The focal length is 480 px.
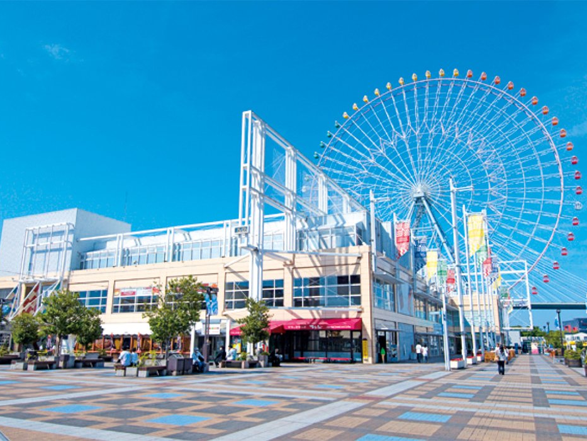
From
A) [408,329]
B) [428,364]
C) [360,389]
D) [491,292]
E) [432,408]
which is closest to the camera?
[432,408]

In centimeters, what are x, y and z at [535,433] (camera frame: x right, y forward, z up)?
(491, 983, -431)

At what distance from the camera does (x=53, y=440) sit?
863cm

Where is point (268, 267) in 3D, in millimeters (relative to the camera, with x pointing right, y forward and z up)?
(-2286, 44984, -4375)

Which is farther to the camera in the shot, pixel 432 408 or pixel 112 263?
pixel 112 263

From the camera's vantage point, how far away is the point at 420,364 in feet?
126

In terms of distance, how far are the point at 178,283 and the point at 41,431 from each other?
20061 mm

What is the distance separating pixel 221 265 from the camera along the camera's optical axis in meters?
47.5

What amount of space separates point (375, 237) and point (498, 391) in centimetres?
2768

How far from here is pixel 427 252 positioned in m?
44.3

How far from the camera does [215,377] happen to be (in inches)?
920

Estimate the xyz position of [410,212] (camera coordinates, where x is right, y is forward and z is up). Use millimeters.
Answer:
(11376, 47020, 757)

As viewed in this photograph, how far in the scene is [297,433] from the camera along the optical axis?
954 cm

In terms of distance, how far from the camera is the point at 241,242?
40.2 metres

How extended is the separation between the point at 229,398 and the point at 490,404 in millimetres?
7822

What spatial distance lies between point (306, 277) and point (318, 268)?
1.38 m

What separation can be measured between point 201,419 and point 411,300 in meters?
44.5

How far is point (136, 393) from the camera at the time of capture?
1623 cm

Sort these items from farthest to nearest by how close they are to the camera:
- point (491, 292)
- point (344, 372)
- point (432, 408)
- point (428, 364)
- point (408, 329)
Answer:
1. point (491, 292)
2. point (408, 329)
3. point (428, 364)
4. point (344, 372)
5. point (432, 408)

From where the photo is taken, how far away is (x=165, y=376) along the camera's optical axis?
23736mm

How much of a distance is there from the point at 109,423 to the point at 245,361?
70.1 ft

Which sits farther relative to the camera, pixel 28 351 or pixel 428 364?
pixel 428 364

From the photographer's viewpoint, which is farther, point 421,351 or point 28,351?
point 421,351
